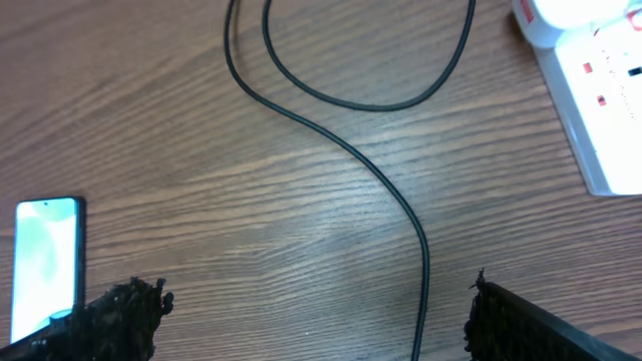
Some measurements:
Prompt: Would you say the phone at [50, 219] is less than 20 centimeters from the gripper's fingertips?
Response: no

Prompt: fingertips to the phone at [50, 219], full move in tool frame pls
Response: left by 25.3 centimeters, down by 8.9 centimeters, forward by 18.6 centimeters

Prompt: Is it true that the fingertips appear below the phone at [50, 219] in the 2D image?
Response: yes

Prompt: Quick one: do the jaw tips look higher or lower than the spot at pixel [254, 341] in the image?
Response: higher

